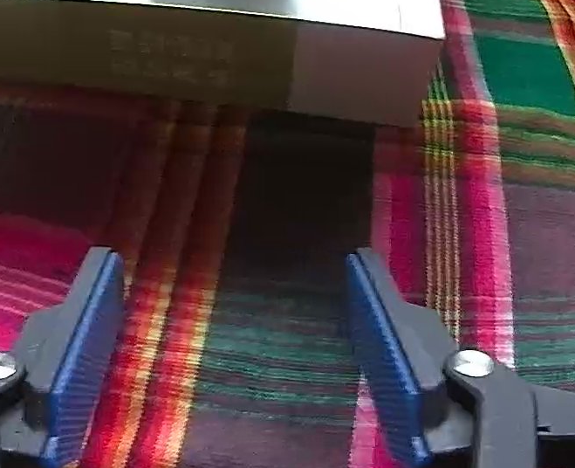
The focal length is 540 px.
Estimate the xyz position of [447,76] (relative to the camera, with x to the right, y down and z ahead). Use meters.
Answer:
(0.054, -0.050, 0.166)

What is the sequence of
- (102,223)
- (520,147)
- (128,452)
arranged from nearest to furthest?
1. (128,452)
2. (102,223)
3. (520,147)

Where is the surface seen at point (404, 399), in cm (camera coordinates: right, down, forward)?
(1.9, 2.7, 8.2)

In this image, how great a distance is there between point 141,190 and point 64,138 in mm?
31

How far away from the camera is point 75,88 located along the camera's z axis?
0.499 feet

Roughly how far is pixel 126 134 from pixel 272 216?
0.160 ft

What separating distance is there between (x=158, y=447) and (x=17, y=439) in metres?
0.048

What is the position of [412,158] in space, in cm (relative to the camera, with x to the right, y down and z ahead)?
(3.6, -2.1, 15.0)

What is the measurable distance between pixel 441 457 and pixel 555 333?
73mm

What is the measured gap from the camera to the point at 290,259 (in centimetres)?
13.4

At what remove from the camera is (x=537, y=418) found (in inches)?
2.84

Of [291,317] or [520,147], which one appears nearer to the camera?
[291,317]

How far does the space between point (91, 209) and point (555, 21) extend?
18.4 centimetres

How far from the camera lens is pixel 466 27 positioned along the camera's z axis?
17.9cm

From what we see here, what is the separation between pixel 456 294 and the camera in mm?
132

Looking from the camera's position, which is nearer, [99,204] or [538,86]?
[99,204]

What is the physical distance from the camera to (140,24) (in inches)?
4.97

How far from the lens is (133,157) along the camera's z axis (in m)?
0.143

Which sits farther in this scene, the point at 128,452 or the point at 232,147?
the point at 232,147

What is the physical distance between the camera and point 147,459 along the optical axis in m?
0.108

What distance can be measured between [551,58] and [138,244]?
0.511 ft

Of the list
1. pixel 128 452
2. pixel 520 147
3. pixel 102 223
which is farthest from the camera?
pixel 520 147

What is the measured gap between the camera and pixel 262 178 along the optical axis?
5.65 inches
